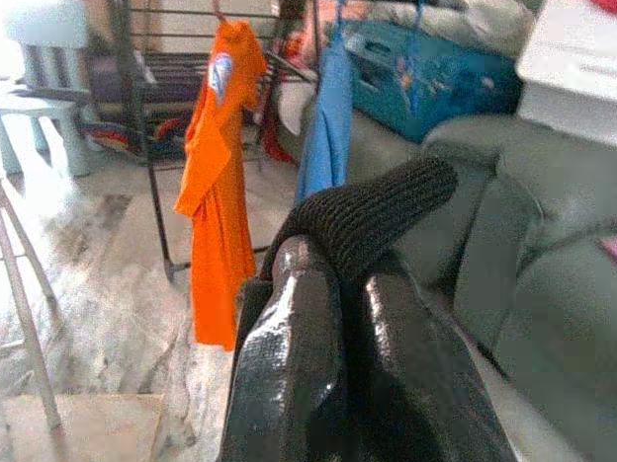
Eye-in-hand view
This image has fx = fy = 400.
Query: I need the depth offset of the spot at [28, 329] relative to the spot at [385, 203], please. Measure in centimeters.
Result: 64.7
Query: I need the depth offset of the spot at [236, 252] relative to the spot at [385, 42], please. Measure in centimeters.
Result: -40.5
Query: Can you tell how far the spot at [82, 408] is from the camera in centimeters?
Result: 78.6
